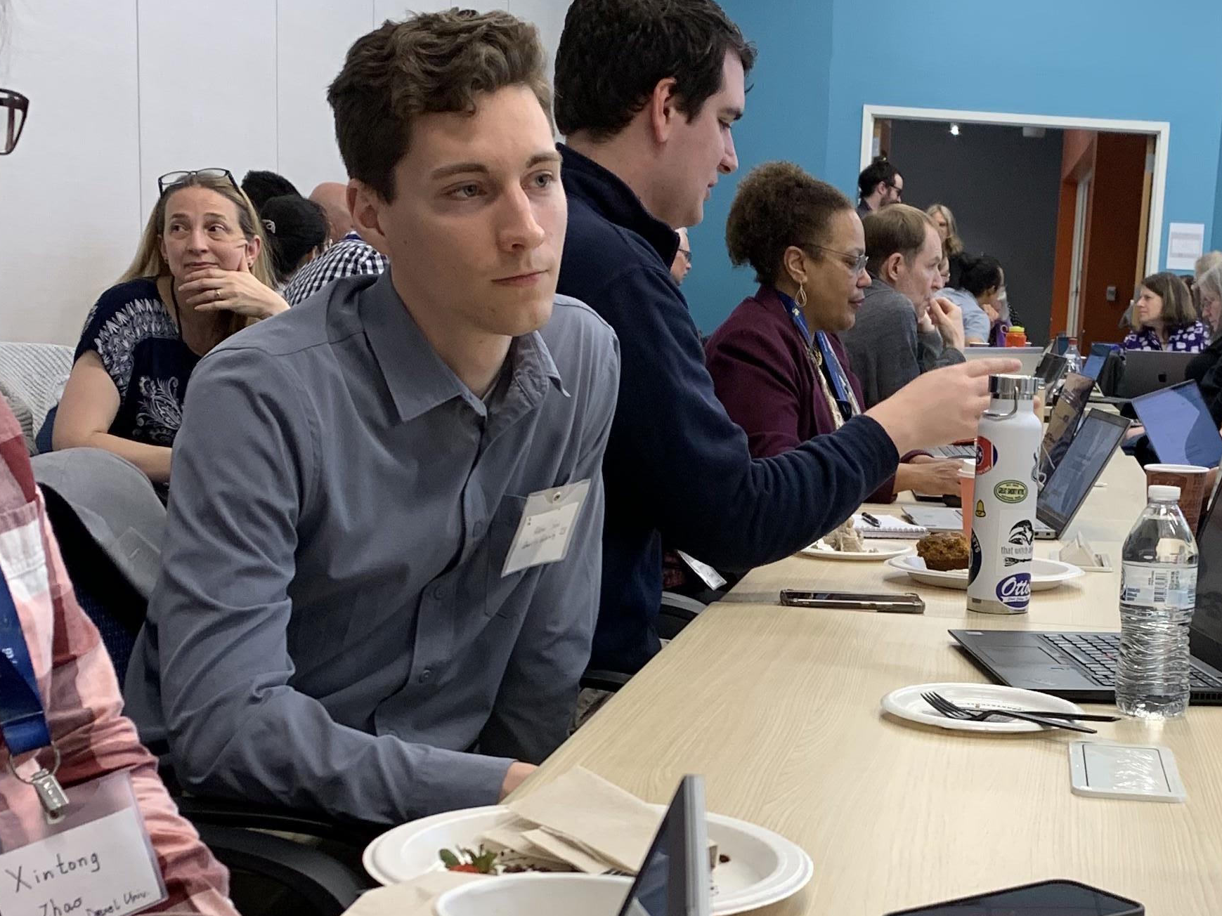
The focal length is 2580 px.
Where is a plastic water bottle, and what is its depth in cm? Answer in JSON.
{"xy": [1157, 611], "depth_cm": 198.6}
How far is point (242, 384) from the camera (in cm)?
192.7
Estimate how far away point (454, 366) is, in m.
2.040
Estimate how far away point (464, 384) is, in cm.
203.6
